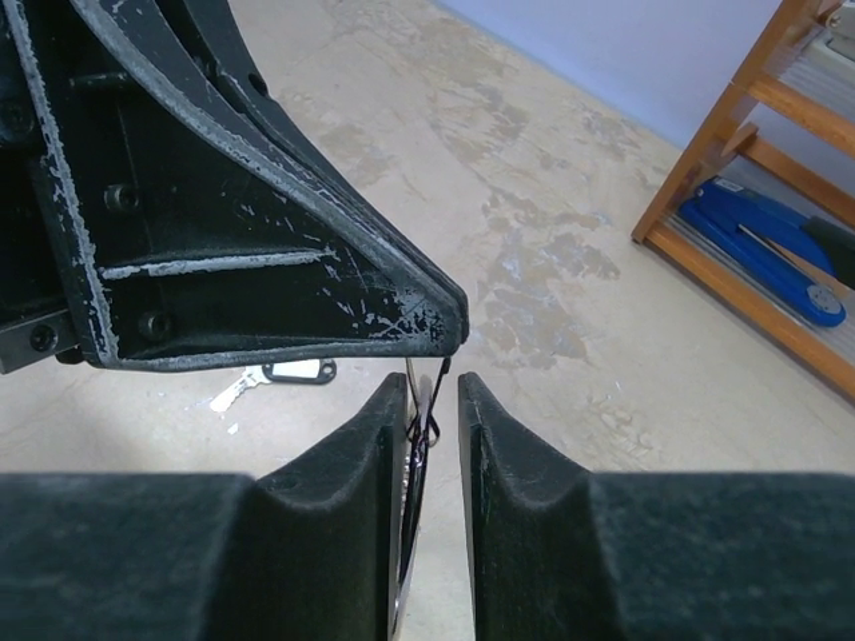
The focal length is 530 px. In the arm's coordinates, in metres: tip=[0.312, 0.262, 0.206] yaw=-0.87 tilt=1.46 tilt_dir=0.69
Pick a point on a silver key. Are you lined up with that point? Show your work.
Silver key: at (254, 377)
Where the gripper would land if it went straight down: (432, 383)
Offset right in the image ≈ -0.100 m
Offset up in the image ≈ 0.092 m
Image right, in the arm's axes = (cos(yaw), sin(yaw)) = (cos(-0.87), sin(-0.87)) = (0.645, -0.764)
Image up, in the arm's axes = (-sin(yaw), cos(yaw)) = (0.764, 0.645)
Move = offset right × image right + offset up × image up = -0.100 × (0.645, -0.764) + 0.092 × (0.764, 0.645) = (0.006, 0.136) m
Goal = tip + move = (0.312, 0.262) + (0.006, 0.136) = (0.318, 0.398) m
Distance to move = √(0.006² + 0.136²) = 0.136 m
Lined up (within 0.02 m)? 0.136 ≥ 0.02, so no
